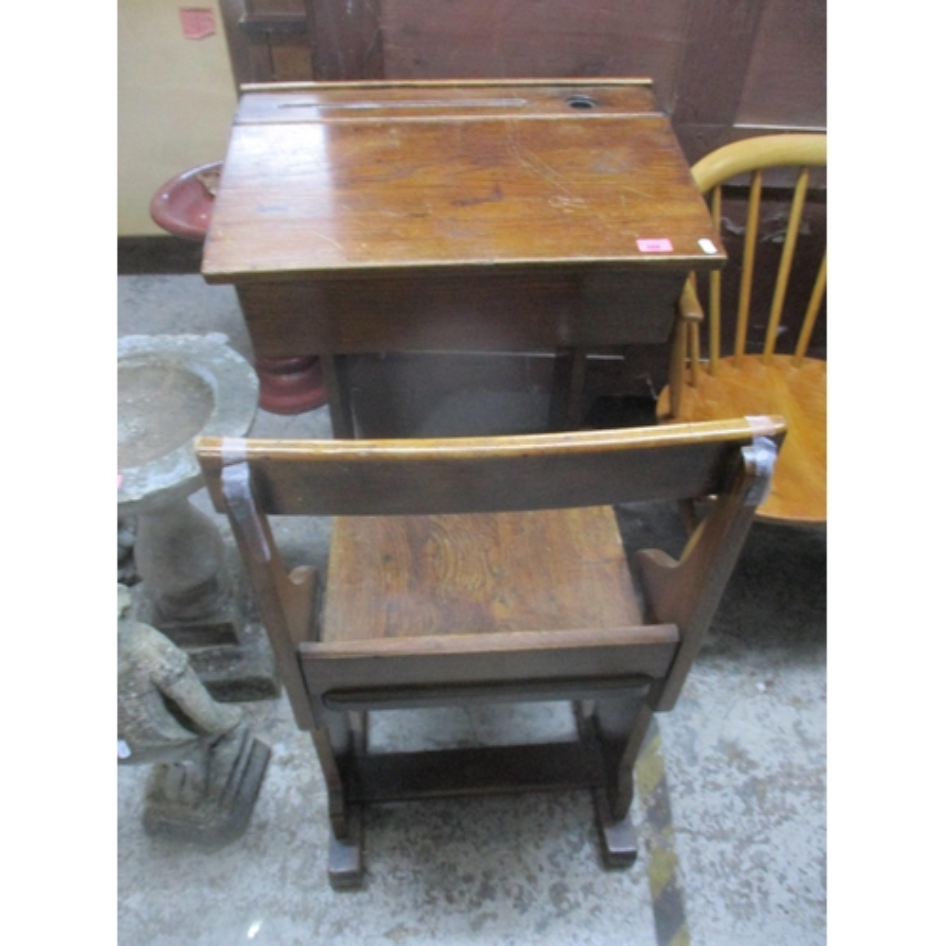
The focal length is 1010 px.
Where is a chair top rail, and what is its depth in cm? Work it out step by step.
Pixel: (485, 470)
Edges: (207, 475), (780, 436)
Apparent size = sqrt((780 - 207)^2 + (475 - 436)^2) = 574 px
Real size: about 47.8 cm
Distance from the camera = focal length * real size / apparent size = 1010 * 47.8 / 574 = 84.1 cm
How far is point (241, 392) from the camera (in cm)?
127.1
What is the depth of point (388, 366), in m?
1.744
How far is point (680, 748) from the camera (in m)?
1.495
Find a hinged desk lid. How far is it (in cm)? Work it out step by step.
Pixel: (453, 178)
Edges: (222, 182), (691, 178)
Apparent size = sqrt((691 - 222)^2 + (182 - 178)^2) = 469 px
Real size: about 56.3 cm
Distance from the camera = focal length * real size / apparent size = 1010 * 56.3 / 469 = 121.2 cm
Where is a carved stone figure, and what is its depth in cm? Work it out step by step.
Pixel: (182, 740)
Edges: (118, 587), (229, 840)
Apparent size = sqrt((229 - 118)^2 + (840 - 587)^2) = 276 px
Real size: about 34.9 cm
Distance from the camera = focal length * real size / apparent size = 1010 * 34.9 / 276 = 127.7 cm
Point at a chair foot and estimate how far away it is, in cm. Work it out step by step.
Pixel: (347, 856)
Edges: (343, 890), (354, 806)
Apparent size = sqrt((354 - 343)^2 + (890 - 806)^2) = 85 px
Real size: about 11.0 cm
Distance from the camera = focal length * real size / apparent size = 1010 * 11.0 / 85 = 130.7 cm
